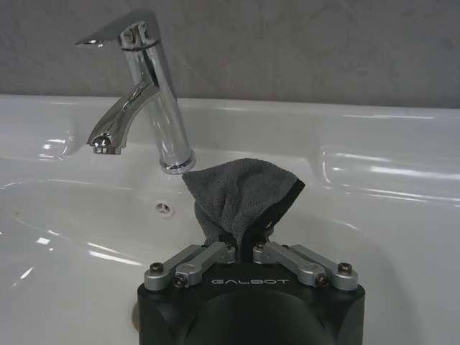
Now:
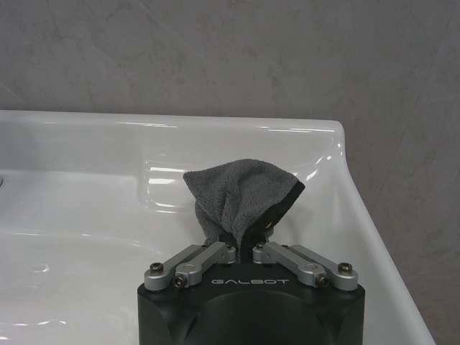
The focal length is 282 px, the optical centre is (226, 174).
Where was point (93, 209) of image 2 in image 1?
hidden
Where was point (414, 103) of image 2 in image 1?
out of view
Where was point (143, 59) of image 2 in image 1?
[341, 51]
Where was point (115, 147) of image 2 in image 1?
[300, 130]
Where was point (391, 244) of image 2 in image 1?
out of view
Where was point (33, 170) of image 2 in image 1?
[223, 146]
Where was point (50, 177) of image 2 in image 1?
[237, 152]
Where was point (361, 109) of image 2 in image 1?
out of view
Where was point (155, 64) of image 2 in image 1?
[352, 55]
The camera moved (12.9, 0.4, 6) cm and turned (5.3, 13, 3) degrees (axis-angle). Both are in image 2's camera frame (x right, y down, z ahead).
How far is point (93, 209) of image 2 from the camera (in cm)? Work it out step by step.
Match in image 1: hidden, so can't triangulate
Estimated depth ≈ 29.0 cm
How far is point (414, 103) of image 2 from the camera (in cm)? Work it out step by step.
Match in image 1: out of view, so can't triangulate
Estimated depth ≈ 29.1 cm
